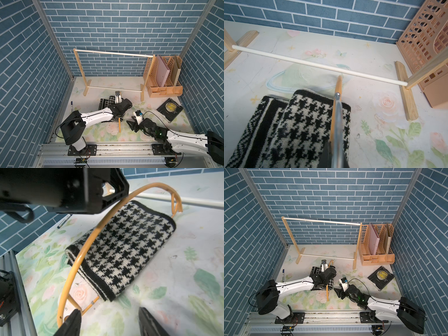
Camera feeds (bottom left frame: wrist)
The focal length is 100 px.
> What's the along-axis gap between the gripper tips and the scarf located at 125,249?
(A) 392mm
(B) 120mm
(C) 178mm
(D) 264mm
B
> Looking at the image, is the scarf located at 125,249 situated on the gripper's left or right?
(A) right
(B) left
A
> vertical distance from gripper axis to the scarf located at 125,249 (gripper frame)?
up by 10mm
